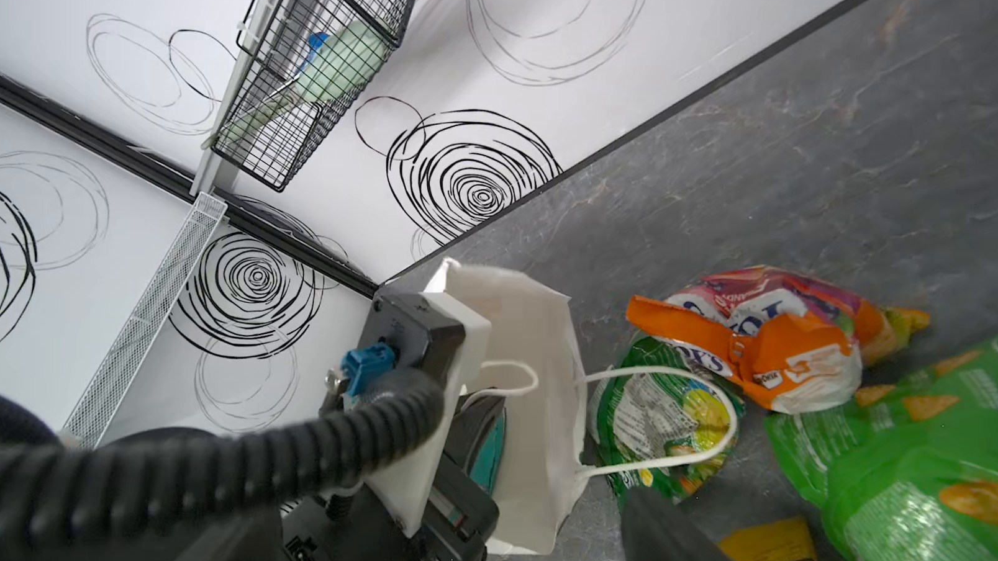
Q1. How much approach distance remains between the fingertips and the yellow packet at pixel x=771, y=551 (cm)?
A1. 7.7 centimeters

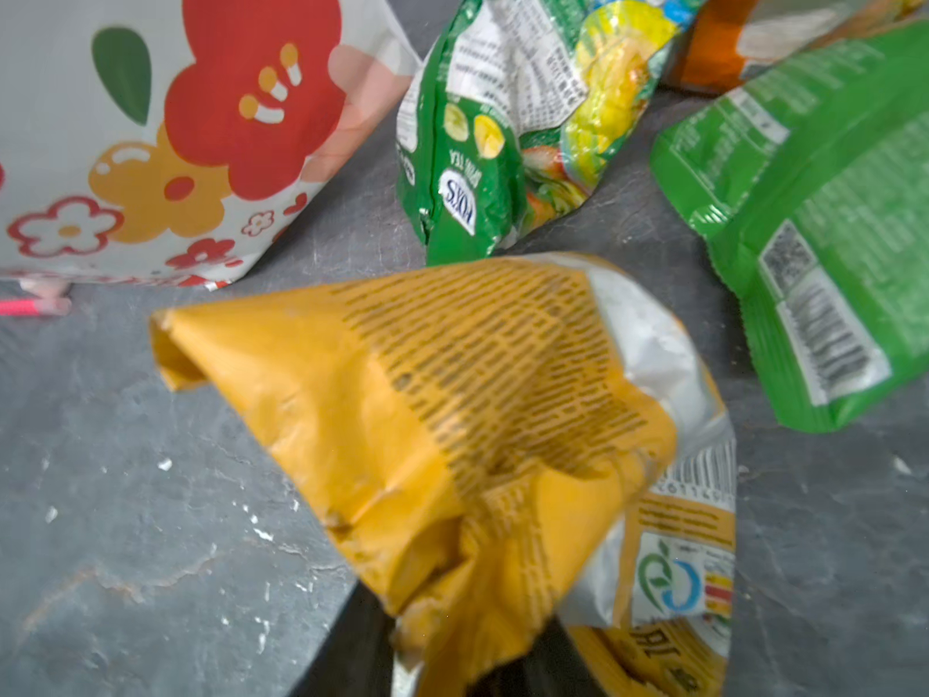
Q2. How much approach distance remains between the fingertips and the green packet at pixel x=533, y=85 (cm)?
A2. 10.4 centimeters

